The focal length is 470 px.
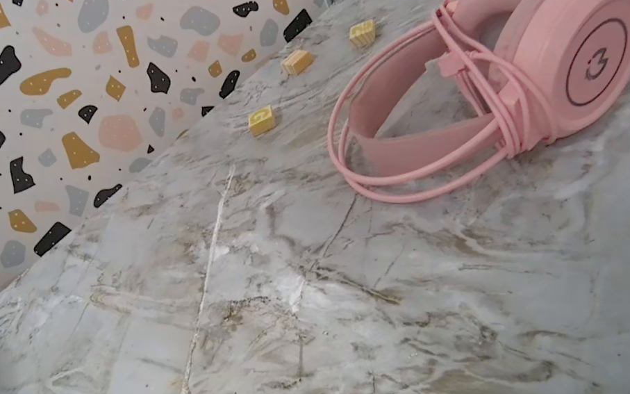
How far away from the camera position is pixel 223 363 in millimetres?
343

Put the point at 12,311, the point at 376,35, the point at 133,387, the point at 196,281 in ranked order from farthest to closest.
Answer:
1. the point at 376,35
2. the point at 12,311
3. the point at 196,281
4. the point at 133,387

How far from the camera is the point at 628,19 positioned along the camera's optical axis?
35.3 centimetres

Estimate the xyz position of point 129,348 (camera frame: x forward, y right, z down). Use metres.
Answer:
(0.391, -0.168, 0.128)

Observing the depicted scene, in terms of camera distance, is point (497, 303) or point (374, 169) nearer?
point (497, 303)

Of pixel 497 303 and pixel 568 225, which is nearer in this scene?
pixel 497 303

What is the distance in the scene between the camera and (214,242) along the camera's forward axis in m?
0.455

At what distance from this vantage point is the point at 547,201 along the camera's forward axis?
0.352 m

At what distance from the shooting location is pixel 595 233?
0.320 m

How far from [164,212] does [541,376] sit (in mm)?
408

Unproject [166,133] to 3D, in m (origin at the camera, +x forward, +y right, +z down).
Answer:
(0.721, -0.233, -0.089)

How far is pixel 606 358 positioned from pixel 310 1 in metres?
0.693

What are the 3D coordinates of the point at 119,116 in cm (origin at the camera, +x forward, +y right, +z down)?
(67.2, -28.6, -10.7)

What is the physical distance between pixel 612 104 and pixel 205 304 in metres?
0.350

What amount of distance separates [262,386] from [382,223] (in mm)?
157

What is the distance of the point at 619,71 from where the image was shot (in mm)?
369

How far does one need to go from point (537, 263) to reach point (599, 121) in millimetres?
134

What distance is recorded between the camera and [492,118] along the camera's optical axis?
35.6 cm

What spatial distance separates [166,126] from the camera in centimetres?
71.9

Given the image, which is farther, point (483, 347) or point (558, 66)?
point (558, 66)

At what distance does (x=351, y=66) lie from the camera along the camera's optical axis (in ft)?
1.983

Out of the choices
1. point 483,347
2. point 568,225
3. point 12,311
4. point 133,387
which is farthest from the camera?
point 12,311

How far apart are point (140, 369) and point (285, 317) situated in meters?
0.134
